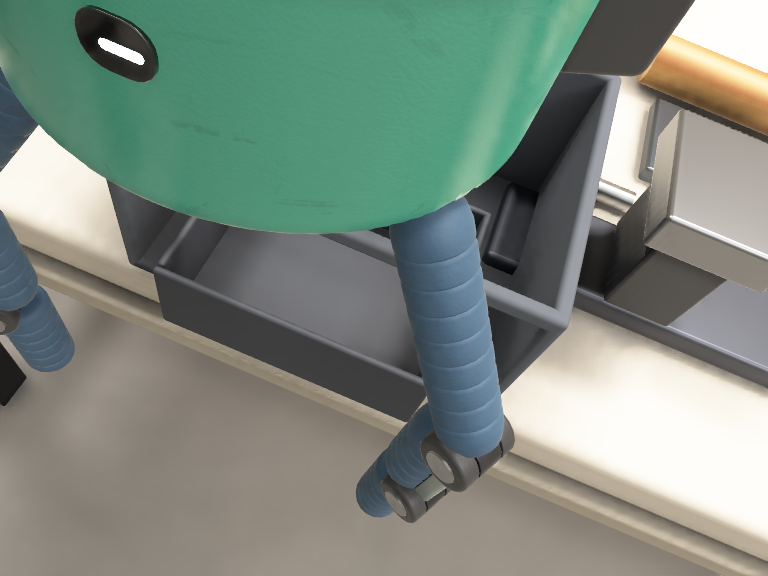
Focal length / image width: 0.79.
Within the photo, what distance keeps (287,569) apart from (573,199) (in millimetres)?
885

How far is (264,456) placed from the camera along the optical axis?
3.543 ft

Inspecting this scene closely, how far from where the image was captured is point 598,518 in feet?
1.26

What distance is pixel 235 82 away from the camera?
0.07 m

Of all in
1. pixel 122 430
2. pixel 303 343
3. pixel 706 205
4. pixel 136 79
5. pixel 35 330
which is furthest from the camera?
pixel 122 430

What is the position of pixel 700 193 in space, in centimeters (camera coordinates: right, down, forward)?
(16.2, -4.8, 31.5)

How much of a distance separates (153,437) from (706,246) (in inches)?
38.44

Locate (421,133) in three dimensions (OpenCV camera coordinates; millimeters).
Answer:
(5, -20, 80)

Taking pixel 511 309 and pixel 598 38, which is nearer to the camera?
pixel 598 38

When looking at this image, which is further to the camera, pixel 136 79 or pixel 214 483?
pixel 214 483

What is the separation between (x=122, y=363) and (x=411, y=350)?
92.1 centimetres

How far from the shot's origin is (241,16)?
0.202 ft

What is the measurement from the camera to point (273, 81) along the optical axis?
6.8 cm

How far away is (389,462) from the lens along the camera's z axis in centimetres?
17.0

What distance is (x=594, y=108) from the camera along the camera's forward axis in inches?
13.99

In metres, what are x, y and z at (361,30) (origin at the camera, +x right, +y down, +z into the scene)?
(-0.002, -0.027, 0.064)

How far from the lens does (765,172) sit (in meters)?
0.33

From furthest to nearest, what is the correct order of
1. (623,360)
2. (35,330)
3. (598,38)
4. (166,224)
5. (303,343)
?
(623,360) → (166,224) → (303,343) → (35,330) → (598,38)

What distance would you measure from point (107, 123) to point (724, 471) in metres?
0.39

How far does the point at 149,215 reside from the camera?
1.097 ft

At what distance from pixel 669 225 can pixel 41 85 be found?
0.955ft

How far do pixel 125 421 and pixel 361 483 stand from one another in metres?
0.98

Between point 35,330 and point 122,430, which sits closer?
point 35,330
